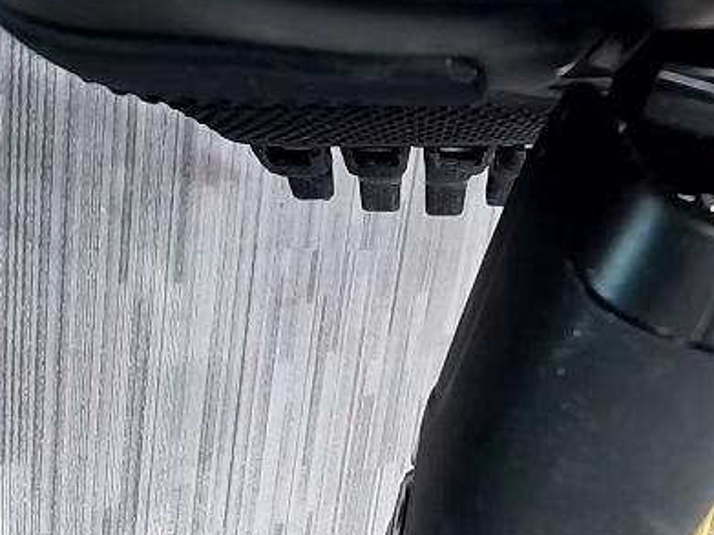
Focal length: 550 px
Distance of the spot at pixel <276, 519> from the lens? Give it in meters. 0.992
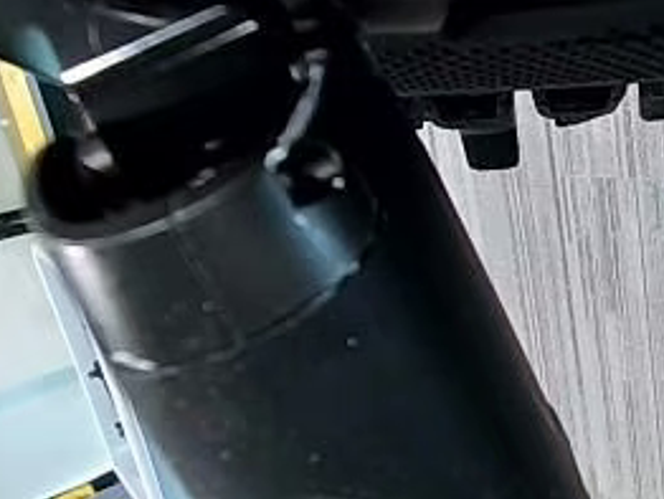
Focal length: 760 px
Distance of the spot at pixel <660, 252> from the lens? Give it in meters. 0.838
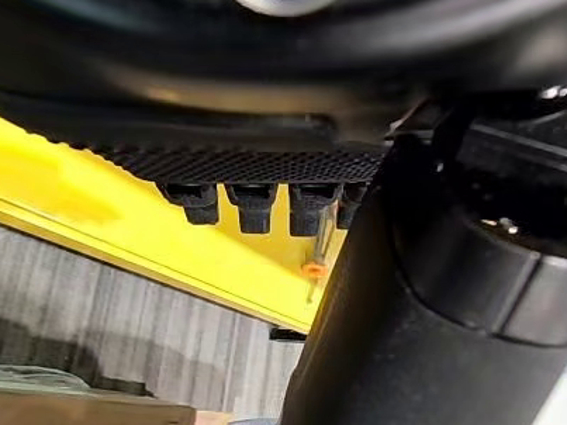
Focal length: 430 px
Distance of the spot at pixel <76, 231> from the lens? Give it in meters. 0.430
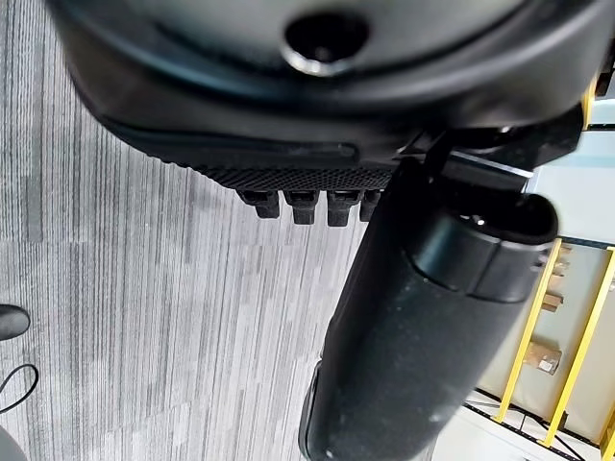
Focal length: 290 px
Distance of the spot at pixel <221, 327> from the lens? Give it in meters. 0.840
